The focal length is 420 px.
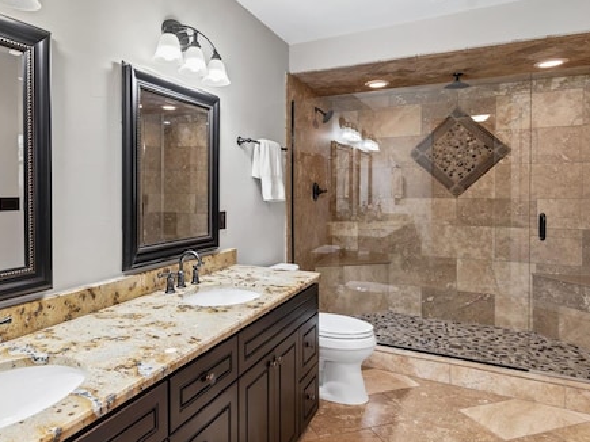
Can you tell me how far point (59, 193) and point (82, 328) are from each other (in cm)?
48

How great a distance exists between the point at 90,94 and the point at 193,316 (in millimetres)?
936

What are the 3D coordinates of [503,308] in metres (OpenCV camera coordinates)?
(1.76, 0.74, 3.89)

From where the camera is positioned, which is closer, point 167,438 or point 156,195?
point 167,438

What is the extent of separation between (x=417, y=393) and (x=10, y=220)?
8.62ft

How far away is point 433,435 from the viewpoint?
241 centimetres

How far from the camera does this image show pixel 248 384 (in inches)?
61.9

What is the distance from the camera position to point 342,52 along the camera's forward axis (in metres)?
3.15

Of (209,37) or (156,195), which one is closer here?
(156,195)

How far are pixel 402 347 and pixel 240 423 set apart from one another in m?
2.03

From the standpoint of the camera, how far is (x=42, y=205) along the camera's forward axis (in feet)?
4.29

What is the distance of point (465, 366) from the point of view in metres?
3.05

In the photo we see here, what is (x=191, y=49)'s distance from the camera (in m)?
1.92

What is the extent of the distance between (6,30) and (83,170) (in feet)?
1.71

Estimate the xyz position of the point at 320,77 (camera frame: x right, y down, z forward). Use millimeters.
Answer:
(200, -1181, 3425)

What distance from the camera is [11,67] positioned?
3.92 ft

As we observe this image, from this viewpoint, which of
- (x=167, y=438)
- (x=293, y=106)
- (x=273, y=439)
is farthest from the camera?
(x=293, y=106)

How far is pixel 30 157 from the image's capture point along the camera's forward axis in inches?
49.5

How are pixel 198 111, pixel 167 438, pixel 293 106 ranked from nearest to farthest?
pixel 167 438
pixel 198 111
pixel 293 106

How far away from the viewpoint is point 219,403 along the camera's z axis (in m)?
1.37

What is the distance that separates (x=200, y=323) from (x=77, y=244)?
55 centimetres

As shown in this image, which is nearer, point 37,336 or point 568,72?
point 37,336

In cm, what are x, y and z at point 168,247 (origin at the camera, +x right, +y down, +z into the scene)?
(-61, 13, 196)
